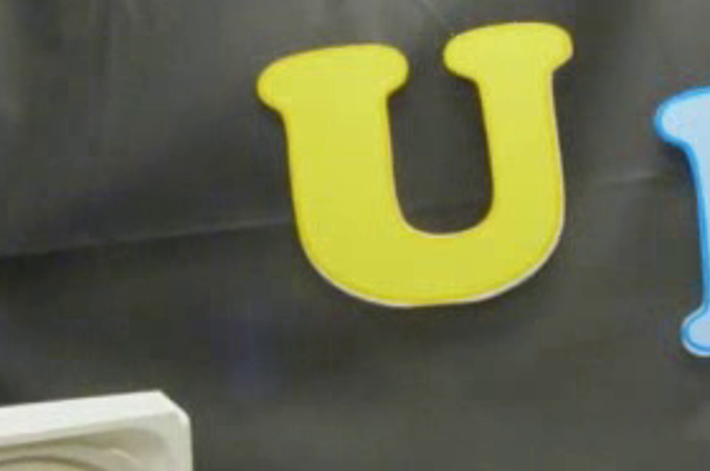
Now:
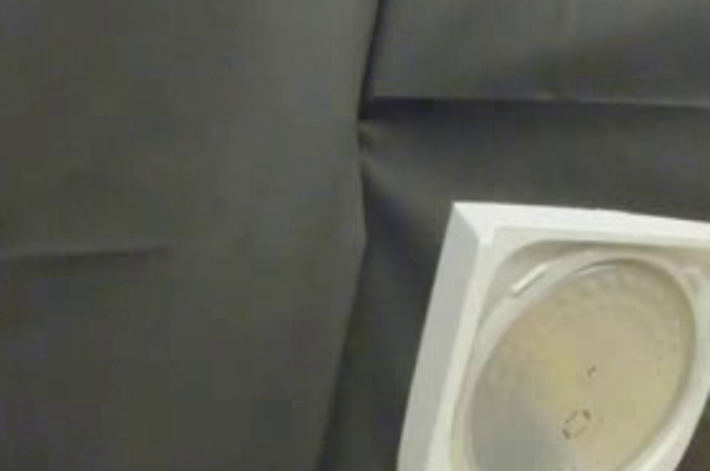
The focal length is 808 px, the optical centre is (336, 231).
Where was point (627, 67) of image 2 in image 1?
[165, 196]
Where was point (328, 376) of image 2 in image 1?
out of view
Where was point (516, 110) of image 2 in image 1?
[66, 253]
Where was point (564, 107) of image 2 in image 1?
[109, 244]
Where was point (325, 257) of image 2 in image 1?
out of view
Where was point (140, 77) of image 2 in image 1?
out of view
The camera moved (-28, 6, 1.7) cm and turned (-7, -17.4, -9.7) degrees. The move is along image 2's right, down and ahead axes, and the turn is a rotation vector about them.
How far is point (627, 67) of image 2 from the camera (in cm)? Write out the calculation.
Same point in image 1: (165, 196)
Lens distortion: too large to triangulate
Estimated depth ≈ 102.9 cm
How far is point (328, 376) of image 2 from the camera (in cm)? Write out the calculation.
Same point in image 1: out of view, so can't triangulate
Estimated depth ≈ 118.3 cm
